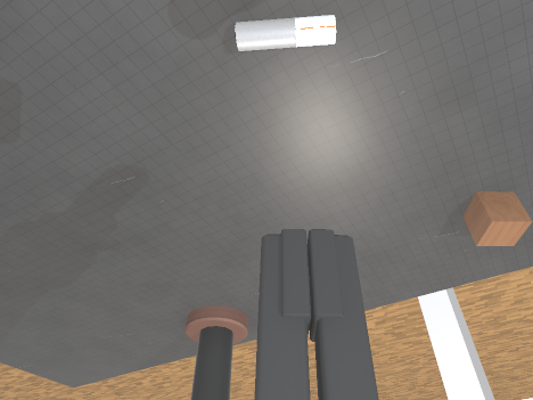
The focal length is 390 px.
how much do we shift the wrist sideways to center the fingers on the battery located at (x=286, y=33)
Give it in m.
0.005 to the left
How far in the gripper's pointing direction does the block located at (x=495, y=219) lie beyond the fingertips (m)? Digits only.
0.154
Project the fingertip-to-battery located at (x=286, y=33) vector onto the approach axis: how long is it (m)? Digits only.
0.169
Teleop check — nudging the hand 0.1 meters forward, would it still be short of the spot at pixel (x=263, y=233)? Return a boolean.
true
How far do I need to slide sideways to line up with the block located at (x=495, y=219) (m)?
0.192 to the right
Left of the end effector or right of it, where's the spot at pixel (x=263, y=233)?
left
